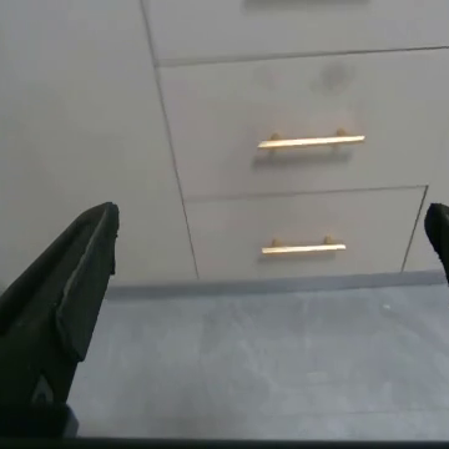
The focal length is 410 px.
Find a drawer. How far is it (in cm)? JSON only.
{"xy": [367, 218], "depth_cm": 73.3}
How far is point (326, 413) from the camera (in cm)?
71.6
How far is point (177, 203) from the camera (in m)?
0.685
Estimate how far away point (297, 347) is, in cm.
81.0
